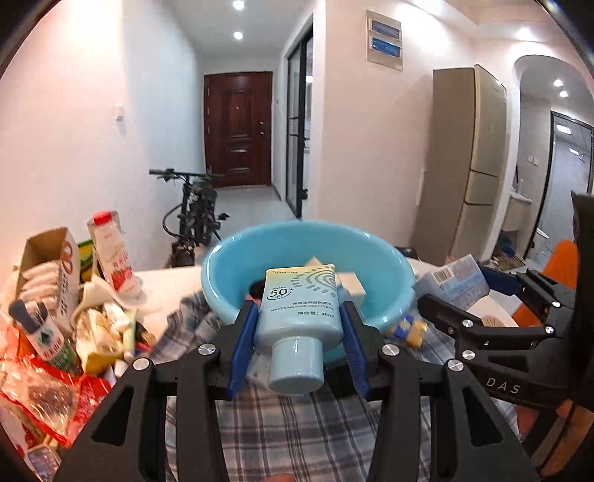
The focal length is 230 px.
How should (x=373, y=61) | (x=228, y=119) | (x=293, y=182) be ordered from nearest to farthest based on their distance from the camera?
(x=373, y=61) < (x=293, y=182) < (x=228, y=119)

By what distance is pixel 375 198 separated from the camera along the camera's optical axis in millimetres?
1690

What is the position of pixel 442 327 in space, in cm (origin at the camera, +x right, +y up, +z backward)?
(9.4, -5.1, -11.8)

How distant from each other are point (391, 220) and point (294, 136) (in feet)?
5.03

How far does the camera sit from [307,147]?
8.163ft

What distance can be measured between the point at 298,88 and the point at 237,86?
173.1 cm

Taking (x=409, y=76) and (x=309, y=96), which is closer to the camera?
(x=409, y=76)

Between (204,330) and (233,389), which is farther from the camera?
(204,330)

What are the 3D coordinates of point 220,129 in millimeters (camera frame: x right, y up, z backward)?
(-1285, 2010, -3365)

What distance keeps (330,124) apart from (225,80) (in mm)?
2925

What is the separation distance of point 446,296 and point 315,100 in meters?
1.68

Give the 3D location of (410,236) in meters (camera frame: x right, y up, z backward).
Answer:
(1.076, 0.104, -1.950)

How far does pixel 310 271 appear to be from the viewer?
13.8 centimetres

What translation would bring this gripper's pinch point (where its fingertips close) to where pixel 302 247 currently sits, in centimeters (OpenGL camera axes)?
(1.3, 3.5, -31.9)

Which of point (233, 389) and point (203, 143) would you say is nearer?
point (233, 389)

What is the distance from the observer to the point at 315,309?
0.11 m

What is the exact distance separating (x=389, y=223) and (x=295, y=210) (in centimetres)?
129.4

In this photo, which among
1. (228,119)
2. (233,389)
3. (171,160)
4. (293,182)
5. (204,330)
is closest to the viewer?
(233,389)

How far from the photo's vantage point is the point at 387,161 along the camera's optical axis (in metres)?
1.56

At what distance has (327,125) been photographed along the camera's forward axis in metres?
1.36

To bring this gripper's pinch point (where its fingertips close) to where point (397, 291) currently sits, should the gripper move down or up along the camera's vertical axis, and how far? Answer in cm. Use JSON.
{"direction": "down", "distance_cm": 2.6}

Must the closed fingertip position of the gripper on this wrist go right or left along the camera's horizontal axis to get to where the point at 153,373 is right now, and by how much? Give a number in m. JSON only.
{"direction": "left", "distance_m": 0.050}

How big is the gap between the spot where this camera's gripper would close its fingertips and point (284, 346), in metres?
0.04

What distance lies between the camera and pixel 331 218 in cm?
170.0

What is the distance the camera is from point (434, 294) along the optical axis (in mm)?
138

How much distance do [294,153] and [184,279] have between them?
247.0cm

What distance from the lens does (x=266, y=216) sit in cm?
280.0
